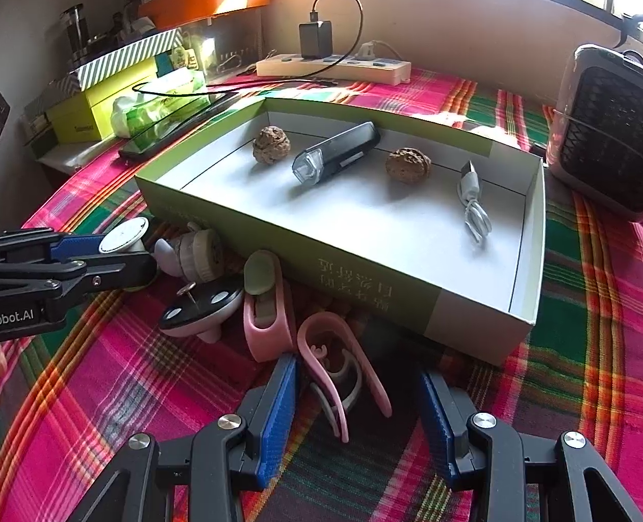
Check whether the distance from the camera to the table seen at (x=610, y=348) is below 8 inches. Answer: yes
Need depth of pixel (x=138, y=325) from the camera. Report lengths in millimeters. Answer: 149 millimeters
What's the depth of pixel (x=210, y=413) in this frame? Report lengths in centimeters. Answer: 11.6 centimeters
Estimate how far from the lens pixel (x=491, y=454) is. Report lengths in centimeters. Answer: 5.6 centimeters
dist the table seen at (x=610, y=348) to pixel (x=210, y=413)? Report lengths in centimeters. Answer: 20.3 centimeters
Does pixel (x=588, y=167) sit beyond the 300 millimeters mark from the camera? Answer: no
